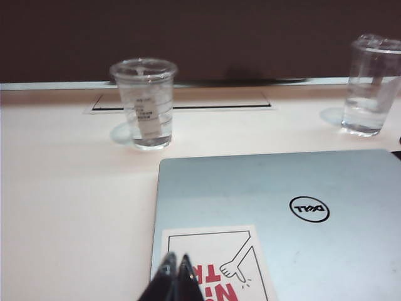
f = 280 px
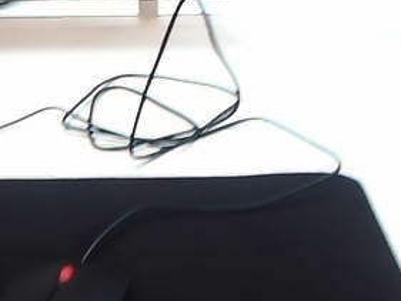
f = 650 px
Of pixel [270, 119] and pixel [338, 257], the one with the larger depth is pixel [270, 119].
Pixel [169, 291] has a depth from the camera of 32.1 cm.
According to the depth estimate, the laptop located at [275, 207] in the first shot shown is 30.5 cm from the camera.
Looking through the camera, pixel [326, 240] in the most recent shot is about 36.2 cm away.
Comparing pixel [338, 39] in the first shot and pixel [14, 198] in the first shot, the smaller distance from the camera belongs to pixel [14, 198] in the first shot.
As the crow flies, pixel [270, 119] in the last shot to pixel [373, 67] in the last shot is 13.5 cm.
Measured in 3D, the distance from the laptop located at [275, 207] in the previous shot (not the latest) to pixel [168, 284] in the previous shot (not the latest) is 24.0 cm.
